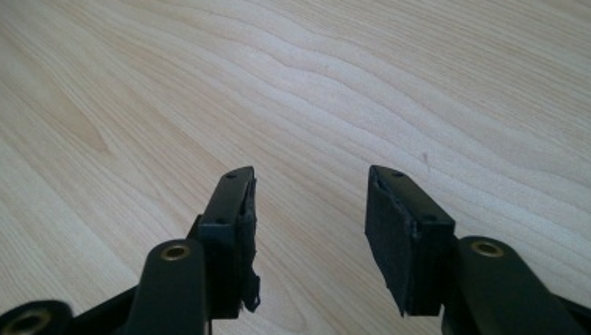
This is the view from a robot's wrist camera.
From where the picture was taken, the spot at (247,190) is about 0.093 meters away.
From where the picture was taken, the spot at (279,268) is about 0.168 meters away.
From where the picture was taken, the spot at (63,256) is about 0.187 meters away.
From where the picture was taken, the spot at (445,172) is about 0.172 meters away.
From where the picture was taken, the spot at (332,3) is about 0.214 meters away.
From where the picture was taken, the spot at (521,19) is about 0.191 meters away.
